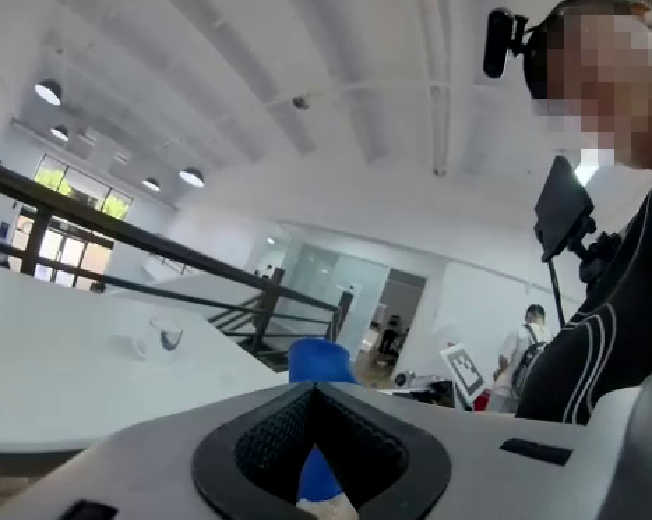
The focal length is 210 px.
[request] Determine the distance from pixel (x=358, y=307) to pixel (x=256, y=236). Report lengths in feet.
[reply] They're about 10.6 feet apart.
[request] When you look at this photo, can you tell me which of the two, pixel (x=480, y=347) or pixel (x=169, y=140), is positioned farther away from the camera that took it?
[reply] Pixel (x=169, y=140) is further away.
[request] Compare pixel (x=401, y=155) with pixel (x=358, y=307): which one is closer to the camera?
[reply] That would be pixel (x=401, y=155).
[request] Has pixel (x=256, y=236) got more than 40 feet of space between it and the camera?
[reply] No
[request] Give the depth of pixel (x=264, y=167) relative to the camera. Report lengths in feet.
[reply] Close to 17.5 feet.
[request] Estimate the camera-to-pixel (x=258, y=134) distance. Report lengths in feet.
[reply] It's roughly 14.7 feet from the lens.
